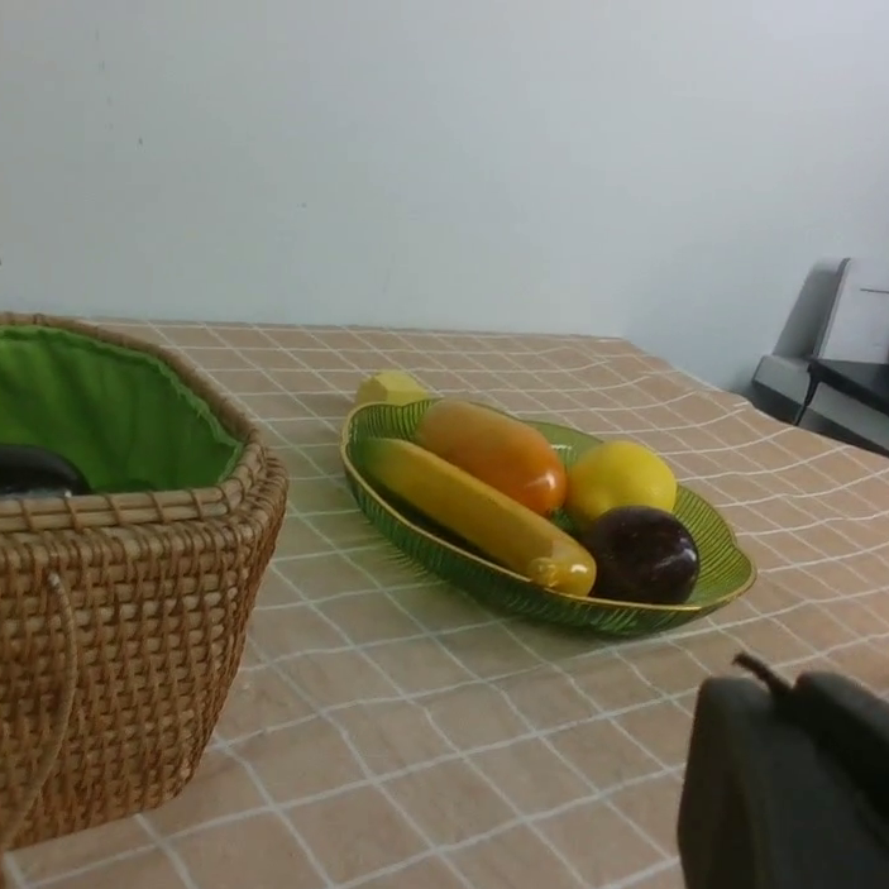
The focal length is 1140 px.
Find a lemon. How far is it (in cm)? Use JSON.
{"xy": [622, 476], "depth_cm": 65.5}
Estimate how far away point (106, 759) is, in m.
0.38
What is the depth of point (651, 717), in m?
0.58
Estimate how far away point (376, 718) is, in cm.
50.9
